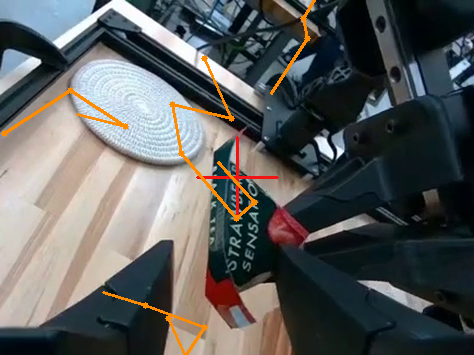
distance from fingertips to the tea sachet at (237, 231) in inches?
0.5 inches from the fingertips.
